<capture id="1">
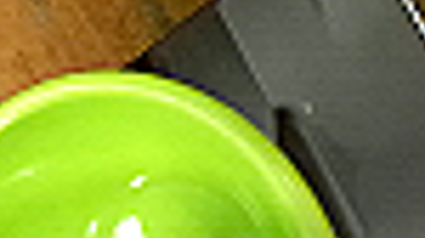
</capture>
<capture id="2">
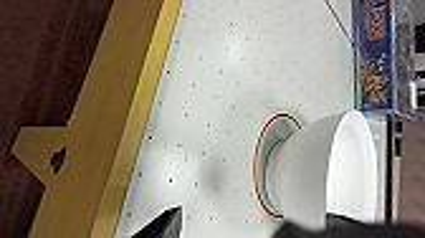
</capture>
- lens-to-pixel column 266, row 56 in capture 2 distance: 26.5 centimetres.
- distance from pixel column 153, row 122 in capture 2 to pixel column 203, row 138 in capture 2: 4.9 centimetres.
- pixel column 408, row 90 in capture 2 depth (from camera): 55.1 centimetres.
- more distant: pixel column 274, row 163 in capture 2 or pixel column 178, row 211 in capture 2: Pixel column 274, row 163 in capture 2.
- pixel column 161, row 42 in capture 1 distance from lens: 77.2 centimetres.
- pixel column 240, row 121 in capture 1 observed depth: 13.7 centimetres.
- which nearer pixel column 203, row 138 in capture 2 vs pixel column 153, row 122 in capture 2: Pixel column 153, row 122 in capture 2.
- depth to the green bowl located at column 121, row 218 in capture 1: 16.9 centimetres.
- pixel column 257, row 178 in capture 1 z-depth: 13.4 centimetres.
